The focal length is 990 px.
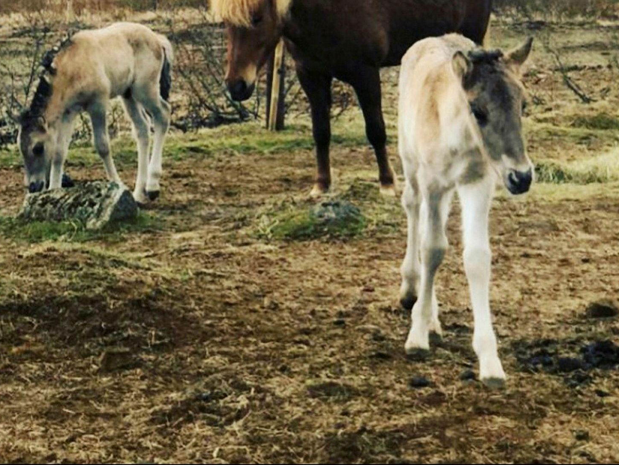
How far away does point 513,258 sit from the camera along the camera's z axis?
648 cm

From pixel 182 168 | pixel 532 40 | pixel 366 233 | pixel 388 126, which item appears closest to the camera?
pixel 532 40

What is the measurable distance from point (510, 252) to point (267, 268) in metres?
1.64

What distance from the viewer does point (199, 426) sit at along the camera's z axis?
154 inches

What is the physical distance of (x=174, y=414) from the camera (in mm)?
4050

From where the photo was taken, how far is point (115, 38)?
805cm

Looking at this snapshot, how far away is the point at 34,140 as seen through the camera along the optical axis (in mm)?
7588

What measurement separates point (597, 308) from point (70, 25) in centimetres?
1595

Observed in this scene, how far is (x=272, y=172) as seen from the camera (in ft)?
31.6

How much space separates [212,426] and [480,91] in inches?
67.0

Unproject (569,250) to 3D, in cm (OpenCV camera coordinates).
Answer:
(174, 12, 667)

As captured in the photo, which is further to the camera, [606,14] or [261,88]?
[606,14]

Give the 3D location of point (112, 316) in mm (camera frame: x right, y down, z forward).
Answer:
(-1038, 443, 5230)

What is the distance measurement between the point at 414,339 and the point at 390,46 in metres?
4.18

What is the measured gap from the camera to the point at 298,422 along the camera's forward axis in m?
3.96

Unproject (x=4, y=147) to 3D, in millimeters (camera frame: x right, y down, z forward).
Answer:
(-3440, -952, 11177)

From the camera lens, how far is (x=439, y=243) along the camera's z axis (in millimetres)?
4481

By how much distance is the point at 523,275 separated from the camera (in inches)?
241

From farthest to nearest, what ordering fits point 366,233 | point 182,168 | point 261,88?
point 261,88 → point 182,168 → point 366,233

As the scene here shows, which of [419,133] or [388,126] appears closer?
[419,133]

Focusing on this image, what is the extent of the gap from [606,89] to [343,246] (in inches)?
359

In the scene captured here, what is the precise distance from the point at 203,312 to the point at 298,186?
3702 millimetres

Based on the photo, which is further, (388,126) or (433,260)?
(388,126)
